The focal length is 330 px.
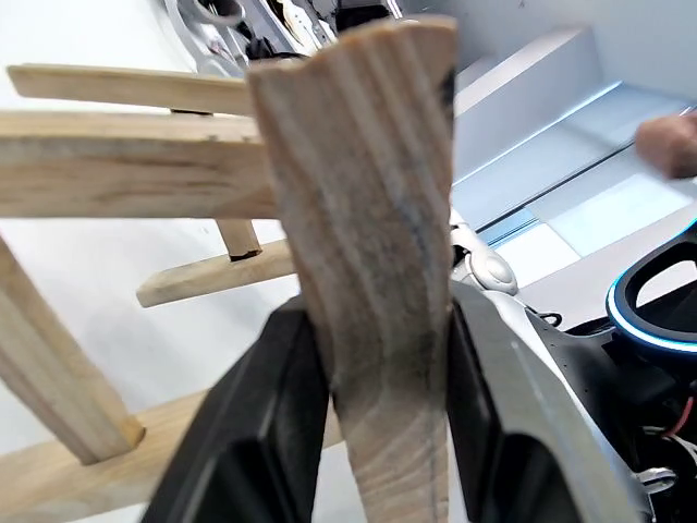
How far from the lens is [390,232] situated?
0.062 meters

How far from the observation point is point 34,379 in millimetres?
84

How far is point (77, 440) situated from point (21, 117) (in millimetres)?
88

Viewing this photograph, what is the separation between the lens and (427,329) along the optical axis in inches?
2.74

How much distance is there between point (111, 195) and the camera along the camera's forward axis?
0.225ft

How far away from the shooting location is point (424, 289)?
0.066m

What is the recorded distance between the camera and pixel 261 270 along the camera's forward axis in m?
0.198

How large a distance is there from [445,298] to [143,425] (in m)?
0.109

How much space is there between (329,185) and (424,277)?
25 mm

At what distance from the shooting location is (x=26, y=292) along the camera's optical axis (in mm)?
78

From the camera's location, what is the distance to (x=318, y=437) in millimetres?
75

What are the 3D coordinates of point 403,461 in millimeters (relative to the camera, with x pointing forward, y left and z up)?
(88, -11, -49)

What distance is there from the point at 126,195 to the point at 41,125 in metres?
0.018

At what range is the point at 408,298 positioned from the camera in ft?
0.219

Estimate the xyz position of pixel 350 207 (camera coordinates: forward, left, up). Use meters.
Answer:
(0.061, 0.002, 0.013)

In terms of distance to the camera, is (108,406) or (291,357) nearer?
(291,357)

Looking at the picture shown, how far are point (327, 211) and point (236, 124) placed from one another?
3.1 centimetres

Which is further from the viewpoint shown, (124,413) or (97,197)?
(124,413)

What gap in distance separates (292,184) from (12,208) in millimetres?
58

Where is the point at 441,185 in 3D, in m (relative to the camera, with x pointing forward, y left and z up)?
(0.061, -0.015, 0.017)

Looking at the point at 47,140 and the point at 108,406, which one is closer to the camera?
the point at 47,140
